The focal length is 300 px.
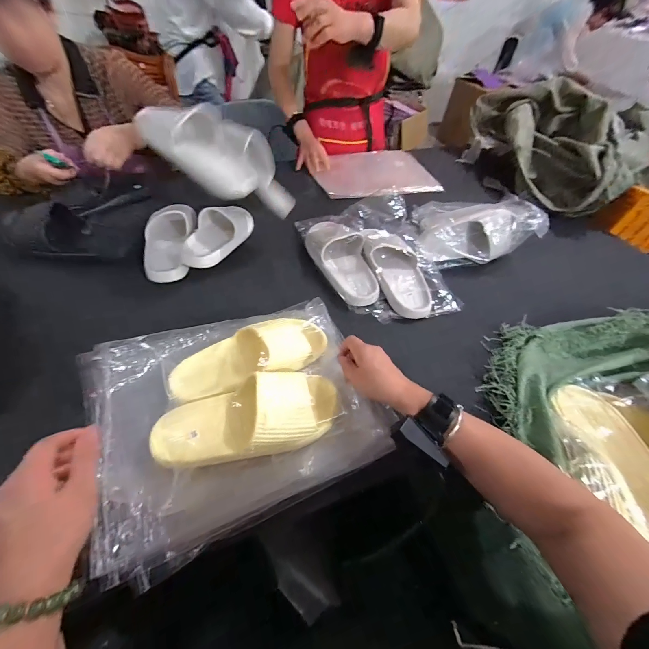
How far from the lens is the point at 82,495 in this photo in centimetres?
26.5

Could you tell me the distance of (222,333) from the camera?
1.733 feet

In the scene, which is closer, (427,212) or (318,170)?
(427,212)

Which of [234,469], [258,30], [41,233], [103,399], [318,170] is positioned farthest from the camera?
[258,30]

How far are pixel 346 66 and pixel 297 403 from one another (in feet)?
3.07

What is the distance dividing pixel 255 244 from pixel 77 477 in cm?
56.8

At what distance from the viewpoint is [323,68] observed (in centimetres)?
86.4

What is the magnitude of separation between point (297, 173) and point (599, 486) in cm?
101.3

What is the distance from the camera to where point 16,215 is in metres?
0.64

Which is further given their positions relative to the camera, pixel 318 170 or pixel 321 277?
pixel 318 170

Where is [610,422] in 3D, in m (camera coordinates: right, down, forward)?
(0.444, 0.152, 0.465)

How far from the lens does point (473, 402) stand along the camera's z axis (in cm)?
51.0

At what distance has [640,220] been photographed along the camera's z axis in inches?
38.31

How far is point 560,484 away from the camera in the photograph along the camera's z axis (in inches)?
12.22

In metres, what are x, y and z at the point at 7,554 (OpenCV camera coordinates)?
(-0.237, 0.172, 0.224)

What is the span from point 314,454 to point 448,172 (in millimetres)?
1228

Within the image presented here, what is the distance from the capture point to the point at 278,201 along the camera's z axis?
634 mm

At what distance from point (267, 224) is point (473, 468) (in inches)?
26.97

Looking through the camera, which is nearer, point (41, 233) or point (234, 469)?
point (234, 469)

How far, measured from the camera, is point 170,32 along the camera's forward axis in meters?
1.31

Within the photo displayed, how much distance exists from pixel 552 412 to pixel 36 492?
24.16 inches

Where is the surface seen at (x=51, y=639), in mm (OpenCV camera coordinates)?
(-202, 233, 222)

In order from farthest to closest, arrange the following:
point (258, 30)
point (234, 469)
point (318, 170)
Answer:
1. point (258, 30)
2. point (318, 170)
3. point (234, 469)
